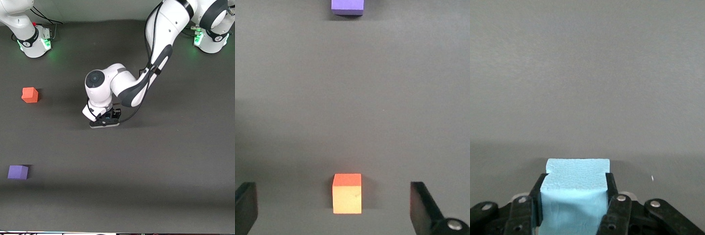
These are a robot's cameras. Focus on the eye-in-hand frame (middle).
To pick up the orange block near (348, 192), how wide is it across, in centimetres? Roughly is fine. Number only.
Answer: 6
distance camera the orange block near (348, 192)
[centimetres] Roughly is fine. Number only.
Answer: 55
